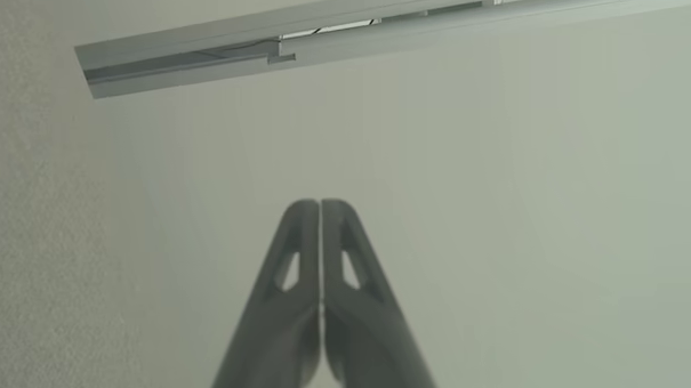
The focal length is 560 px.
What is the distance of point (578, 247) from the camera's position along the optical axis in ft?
2.79

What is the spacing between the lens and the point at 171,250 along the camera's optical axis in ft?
2.60

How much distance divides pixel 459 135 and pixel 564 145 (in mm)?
149

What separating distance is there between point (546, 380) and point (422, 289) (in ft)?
0.99

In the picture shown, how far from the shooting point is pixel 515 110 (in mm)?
742

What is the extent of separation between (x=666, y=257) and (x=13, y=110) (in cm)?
90.4

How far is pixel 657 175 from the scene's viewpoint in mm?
805

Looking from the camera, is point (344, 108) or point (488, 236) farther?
point (488, 236)

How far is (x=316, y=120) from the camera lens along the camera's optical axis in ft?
2.38

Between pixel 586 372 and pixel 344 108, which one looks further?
pixel 586 372

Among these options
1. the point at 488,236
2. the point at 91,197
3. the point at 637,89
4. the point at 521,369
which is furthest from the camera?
the point at 521,369

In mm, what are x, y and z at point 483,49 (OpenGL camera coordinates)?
(173, 183, -702)

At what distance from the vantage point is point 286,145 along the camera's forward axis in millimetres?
738

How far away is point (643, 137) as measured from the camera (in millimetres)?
776

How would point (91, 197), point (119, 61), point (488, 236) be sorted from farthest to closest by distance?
point (488, 236)
point (119, 61)
point (91, 197)

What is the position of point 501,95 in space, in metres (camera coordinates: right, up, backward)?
(0.203, 0.130, -0.731)

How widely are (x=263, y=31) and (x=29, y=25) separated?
14.98 inches

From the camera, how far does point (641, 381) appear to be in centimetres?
98.9

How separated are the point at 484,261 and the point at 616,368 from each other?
341mm

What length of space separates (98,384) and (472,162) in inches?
22.72

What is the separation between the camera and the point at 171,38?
2.149 feet

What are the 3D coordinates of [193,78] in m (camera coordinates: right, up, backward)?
(-0.189, 0.146, -0.687)

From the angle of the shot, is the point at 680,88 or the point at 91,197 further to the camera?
the point at 680,88
